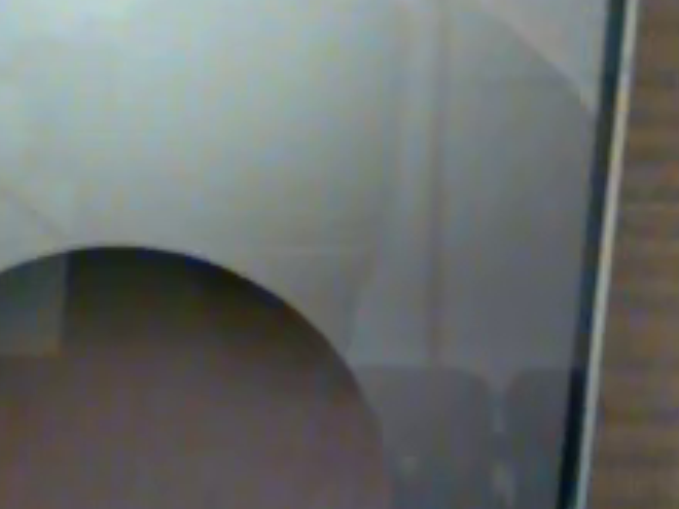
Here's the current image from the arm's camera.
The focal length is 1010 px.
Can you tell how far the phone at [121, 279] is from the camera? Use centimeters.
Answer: approximately 7.9 cm
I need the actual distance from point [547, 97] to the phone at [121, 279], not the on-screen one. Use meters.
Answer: approximately 0.036 m
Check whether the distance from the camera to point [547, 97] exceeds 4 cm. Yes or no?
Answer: yes
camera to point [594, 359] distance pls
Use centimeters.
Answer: approximately 8.7 cm
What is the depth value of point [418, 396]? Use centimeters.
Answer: approximately 8.4 cm
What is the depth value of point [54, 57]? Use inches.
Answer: approximately 3.0 in
